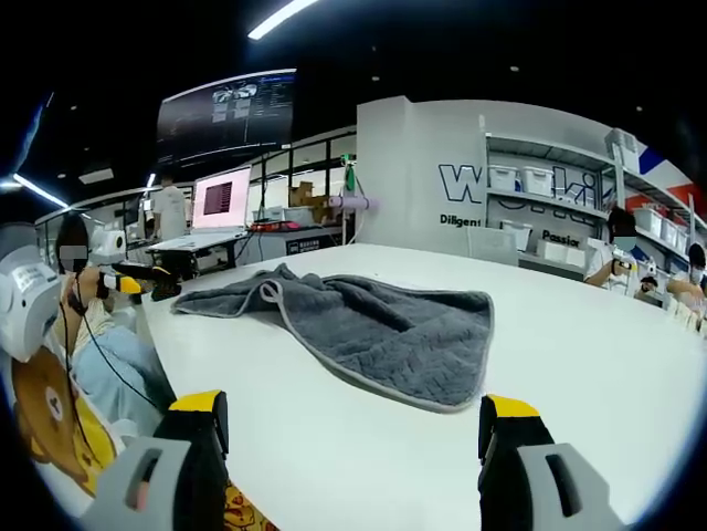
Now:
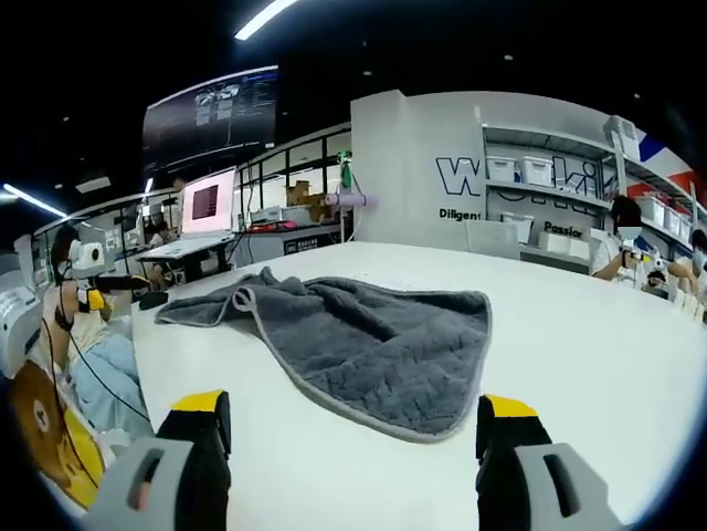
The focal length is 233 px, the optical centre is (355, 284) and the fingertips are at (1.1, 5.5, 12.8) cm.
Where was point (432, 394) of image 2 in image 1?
[448, 375]
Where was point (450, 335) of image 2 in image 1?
[459, 328]
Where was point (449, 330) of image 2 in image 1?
[458, 323]
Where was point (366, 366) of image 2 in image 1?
[392, 351]
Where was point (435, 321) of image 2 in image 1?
[445, 316]
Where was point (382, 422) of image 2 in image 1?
[409, 396]
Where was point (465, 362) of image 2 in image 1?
[473, 350]
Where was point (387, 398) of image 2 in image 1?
[411, 378]
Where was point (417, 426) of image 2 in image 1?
[439, 398]
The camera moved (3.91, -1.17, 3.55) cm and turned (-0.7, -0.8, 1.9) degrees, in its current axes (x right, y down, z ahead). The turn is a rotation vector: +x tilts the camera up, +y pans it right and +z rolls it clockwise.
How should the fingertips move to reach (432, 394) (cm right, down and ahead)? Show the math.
Same point in image 1: (448, 375)
Lens distortion: too large to triangulate
Depth ~ 21.0 cm
Right of the camera ~ 7.9 cm
Down from the camera ~ 11.3 cm
From the fingertips = (right, down, depth) - fingertips = (7.9, 11.3, 21.0) - (1.1, 5.5, 12.8) = (6.8, 5.8, 8.2) cm
Between the fingers? no
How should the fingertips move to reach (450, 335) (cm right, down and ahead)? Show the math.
Same point in image 1: (459, 328)
Lens distortion: too large to triangulate
Depth ~ 29.8 cm
Right of the camera ~ 13.1 cm
Down from the camera ~ 7.1 cm
From the fingertips = (right, down, depth) - fingertips = (13.1, 7.1, 29.8) - (1.1, 5.5, 12.8) = (12.0, 1.6, 17.0) cm
Between the fingers? no
